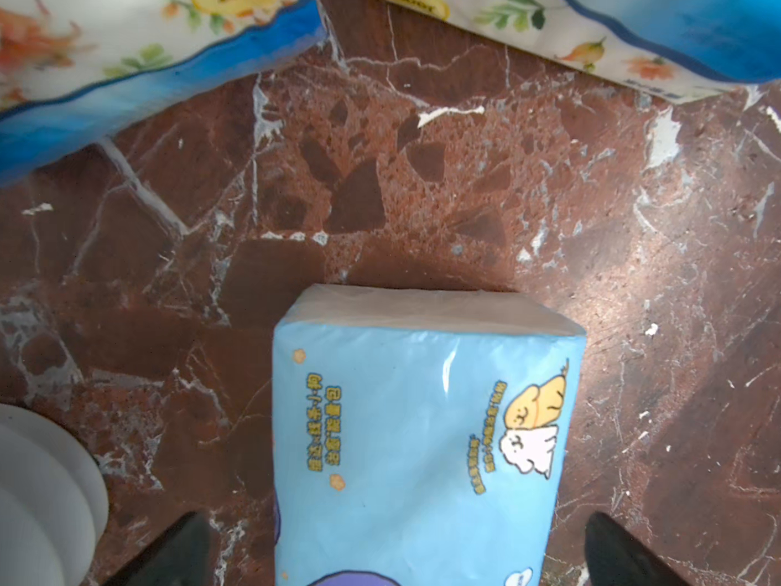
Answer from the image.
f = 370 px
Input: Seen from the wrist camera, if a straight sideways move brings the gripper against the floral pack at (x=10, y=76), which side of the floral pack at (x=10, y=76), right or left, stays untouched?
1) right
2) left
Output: 2)
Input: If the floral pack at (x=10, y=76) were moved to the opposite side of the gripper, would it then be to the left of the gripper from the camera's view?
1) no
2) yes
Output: 1)
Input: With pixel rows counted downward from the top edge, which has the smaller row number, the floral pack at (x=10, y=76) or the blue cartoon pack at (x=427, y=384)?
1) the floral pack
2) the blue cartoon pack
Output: 1)
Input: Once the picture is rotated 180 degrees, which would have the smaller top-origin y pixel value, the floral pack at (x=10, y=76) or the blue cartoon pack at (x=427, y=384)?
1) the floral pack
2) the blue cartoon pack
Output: 2)
